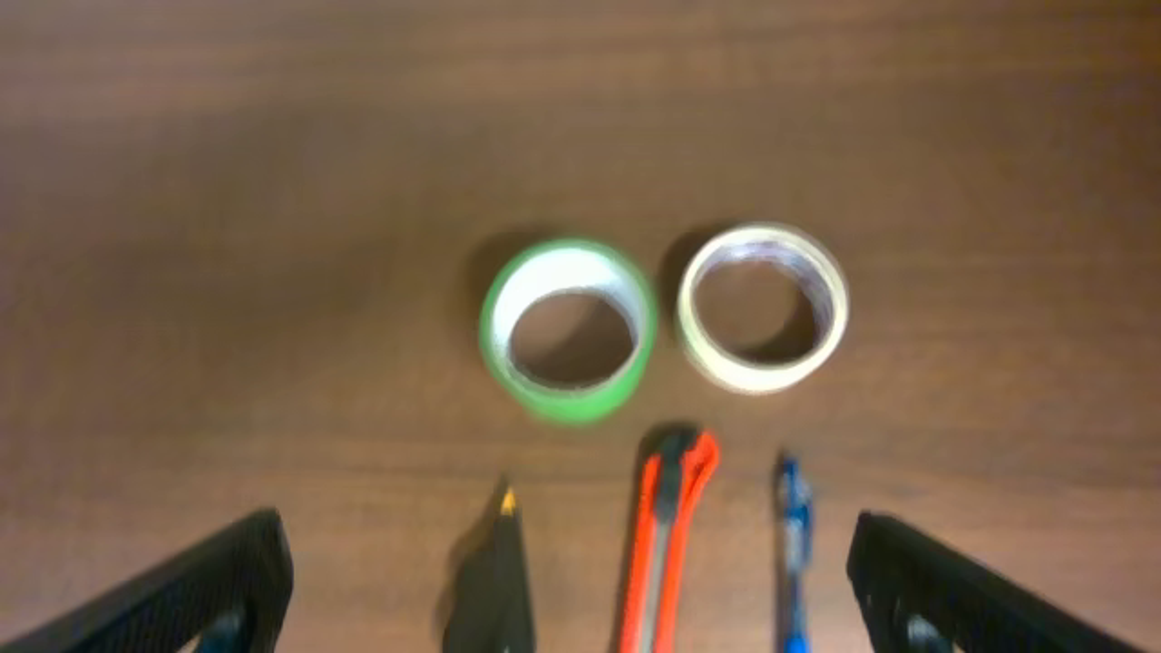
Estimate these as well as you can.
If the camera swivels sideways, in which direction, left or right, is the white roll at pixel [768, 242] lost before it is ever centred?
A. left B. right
A.
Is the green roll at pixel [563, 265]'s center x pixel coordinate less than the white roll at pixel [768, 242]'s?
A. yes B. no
A.
